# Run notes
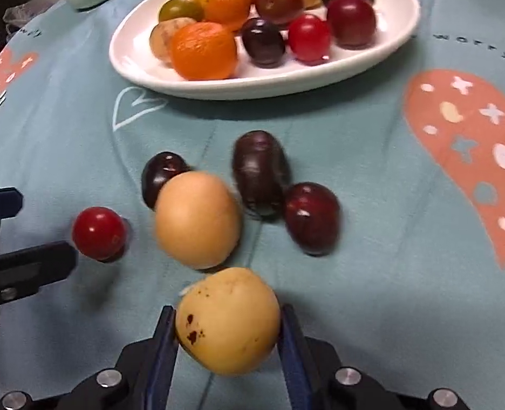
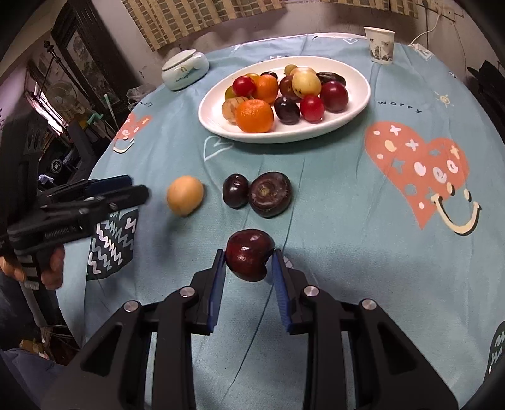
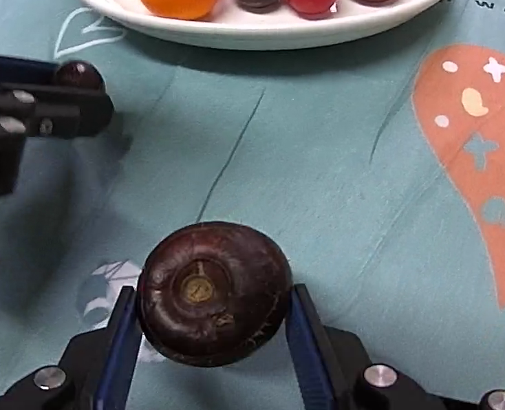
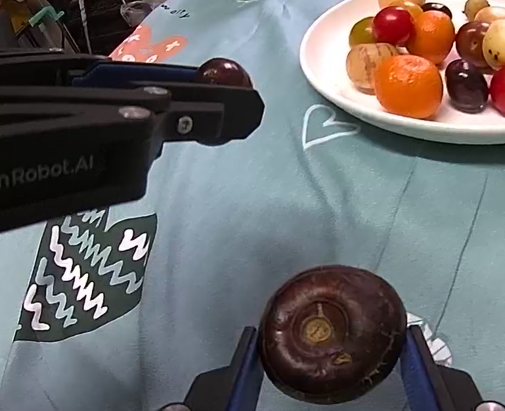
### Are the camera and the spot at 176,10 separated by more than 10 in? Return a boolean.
True

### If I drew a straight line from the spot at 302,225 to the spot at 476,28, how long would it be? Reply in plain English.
The distance from the spot at 302,225 to the spot at 476,28 is 7.9 in.

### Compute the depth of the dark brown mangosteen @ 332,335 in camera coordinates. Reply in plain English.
The distance between the camera and the dark brown mangosteen @ 332,335 comes out to 4.1 in.

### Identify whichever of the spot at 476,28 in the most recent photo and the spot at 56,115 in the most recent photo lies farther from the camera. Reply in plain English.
Comparing how far the spot at 476,28 in the most recent photo and the spot at 56,115 in the most recent photo are from the camera, the farther is the spot at 476,28 in the most recent photo.

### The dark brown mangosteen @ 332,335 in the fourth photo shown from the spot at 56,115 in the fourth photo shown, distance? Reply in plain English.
In the real scene, the dark brown mangosteen @ 332,335 in the fourth photo shown and the spot at 56,115 in the fourth photo shown are separated by 3.4 in, point to point.

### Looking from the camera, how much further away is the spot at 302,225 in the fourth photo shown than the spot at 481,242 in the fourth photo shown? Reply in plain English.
The depth gap between the spot at 481,242 in the fourth photo shown and the farther spot at 302,225 in the fourth photo shown is 2.0 in.

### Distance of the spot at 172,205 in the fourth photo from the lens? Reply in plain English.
The camera sees the spot at 172,205 in the fourth photo at a depth of 11.6 in.

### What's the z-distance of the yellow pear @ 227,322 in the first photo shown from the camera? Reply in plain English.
The camera sees the yellow pear @ 227,322 in the first photo shown at a depth of 3.6 in.

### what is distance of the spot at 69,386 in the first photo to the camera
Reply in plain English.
The spot at 69,386 in the first photo appears at a camera distance of 5.5 in.

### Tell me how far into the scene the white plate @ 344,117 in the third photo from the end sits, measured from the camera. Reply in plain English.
In camera coordinates, the white plate @ 344,117 in the third photo from the end has a depth of 6.4 in.

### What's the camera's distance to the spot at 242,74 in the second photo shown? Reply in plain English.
The depth at the spot at 242,74 in the second photo shown is 12.1 in.

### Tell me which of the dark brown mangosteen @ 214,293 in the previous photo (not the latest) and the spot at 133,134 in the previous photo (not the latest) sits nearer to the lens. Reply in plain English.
Comparing how far the dark brown mangosteen @ 214,293 in the previous photo (not the latest) and the spot at 133,134 in the previous photo (not the latest) are from the camera, the nearer is the dark brown mangosteen @ 214,293 in the previous photo (not the latest).

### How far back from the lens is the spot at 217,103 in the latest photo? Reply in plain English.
Along the camera's viewing axis, the spot at 217,103 in the latest photo is 5.0 in out.

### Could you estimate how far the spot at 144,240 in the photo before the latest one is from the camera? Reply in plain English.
The image puts the spot at 144,240 in the photo before the latest one at a depth of 6.6 in.

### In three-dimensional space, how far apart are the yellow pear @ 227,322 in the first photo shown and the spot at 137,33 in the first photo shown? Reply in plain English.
The distance separating the yellow pear @ 227,322 in the first photo shown and the spot at 137,33 in the first photo shown is roughly 10.9 in.

